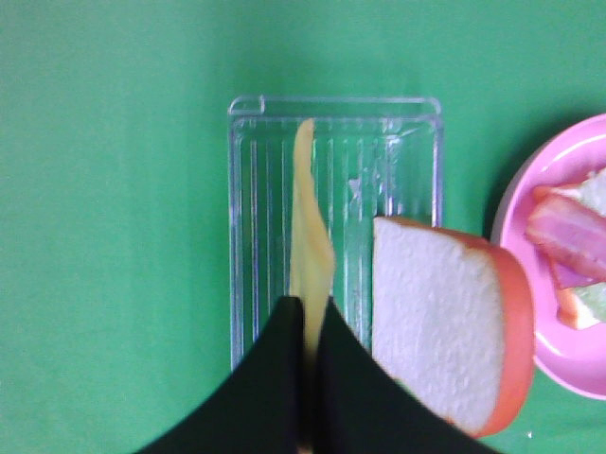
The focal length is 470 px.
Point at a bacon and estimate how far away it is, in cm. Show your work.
Location: (566, 231)
Edge pixels: (559, 261), (589, 209)
Size in pixels = √((589 - 559)² + (261 - 209)²) = 60 px
Real size ≈ 4.4 cm
Distance from the camera = focal length · real size / size in pixels = 470 · 4.4 / 60 = 34.5 cm
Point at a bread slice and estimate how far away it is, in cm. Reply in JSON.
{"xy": [453, 330], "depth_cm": 25.0}
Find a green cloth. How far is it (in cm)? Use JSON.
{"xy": [118, 90], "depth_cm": 30.6}
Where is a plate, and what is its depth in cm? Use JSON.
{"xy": [571, 355], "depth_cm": 36.6}
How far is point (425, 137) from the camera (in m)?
0.346
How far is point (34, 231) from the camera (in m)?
0.302
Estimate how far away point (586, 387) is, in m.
0.348
